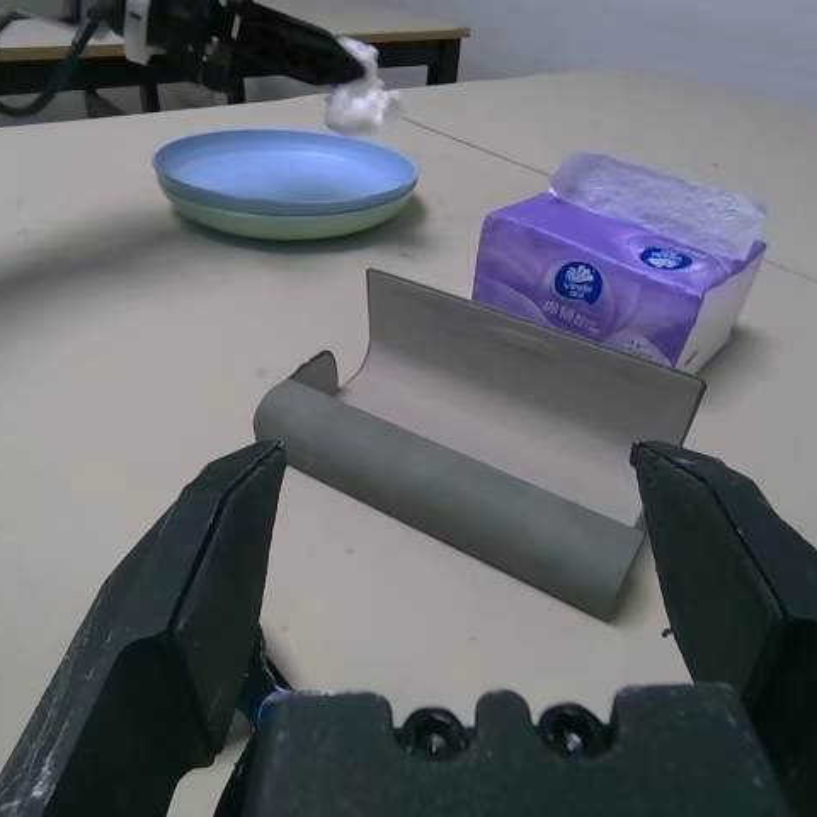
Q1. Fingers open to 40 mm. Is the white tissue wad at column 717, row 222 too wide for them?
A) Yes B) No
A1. B

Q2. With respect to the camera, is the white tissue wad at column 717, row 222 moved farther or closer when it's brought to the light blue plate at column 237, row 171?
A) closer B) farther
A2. B

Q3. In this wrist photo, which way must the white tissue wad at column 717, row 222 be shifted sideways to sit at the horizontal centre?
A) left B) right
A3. A

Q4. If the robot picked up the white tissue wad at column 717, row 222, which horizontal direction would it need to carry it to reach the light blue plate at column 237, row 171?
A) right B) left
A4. B

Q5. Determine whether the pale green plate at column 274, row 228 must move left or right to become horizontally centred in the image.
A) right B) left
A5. A

